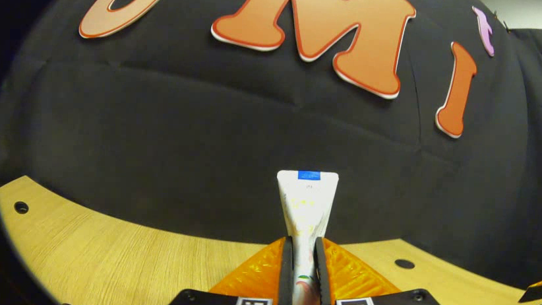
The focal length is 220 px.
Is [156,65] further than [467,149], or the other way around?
[467,149]

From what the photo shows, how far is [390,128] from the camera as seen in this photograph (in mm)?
382

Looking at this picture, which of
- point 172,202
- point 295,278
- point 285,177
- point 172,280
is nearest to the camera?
point 295,278

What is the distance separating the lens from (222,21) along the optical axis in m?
0.283

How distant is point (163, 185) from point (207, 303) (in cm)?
32.7

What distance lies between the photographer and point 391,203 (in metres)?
0.430

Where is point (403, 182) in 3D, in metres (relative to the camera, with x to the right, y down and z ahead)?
(0.308, 0.081, 0.420)

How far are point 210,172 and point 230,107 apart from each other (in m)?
0.127

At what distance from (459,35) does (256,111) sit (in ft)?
2.212

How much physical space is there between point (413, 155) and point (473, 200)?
1.324 feet

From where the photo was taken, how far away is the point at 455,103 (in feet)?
1.278

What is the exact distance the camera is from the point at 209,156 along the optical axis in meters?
0.342

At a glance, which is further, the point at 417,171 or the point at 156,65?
the point at 417,171

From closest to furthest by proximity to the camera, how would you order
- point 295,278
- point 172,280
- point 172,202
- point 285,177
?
point 295,278 → point 285,177 → point 172,280 → point 172,202

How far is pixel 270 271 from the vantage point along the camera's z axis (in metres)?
0.096

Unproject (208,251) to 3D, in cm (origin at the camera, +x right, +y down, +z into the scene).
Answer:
(-13.5, 22.2, 36.9)

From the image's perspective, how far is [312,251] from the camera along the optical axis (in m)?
0.121

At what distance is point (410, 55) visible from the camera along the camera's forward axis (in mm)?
344

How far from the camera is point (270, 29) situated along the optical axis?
29.9 cm

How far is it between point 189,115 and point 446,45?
0.652 meters

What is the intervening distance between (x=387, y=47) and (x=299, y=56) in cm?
19.6

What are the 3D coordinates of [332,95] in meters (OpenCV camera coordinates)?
(0.106, -0.115, 0.347)

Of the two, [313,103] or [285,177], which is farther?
[313,103]
